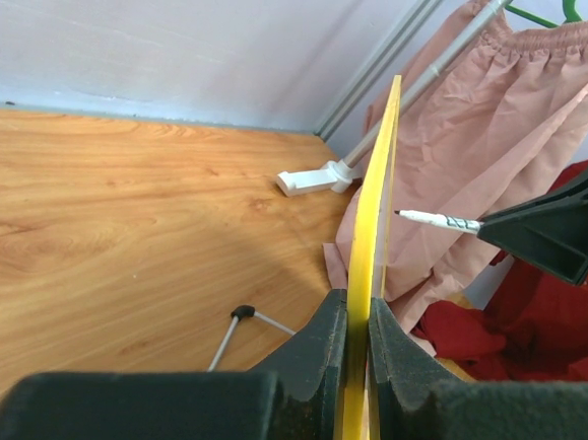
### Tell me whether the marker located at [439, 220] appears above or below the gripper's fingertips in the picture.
Above

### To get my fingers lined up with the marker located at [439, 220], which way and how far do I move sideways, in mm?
Right 61 millimeters

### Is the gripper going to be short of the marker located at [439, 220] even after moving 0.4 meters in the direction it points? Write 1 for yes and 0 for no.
0

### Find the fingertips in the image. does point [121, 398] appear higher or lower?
Lower

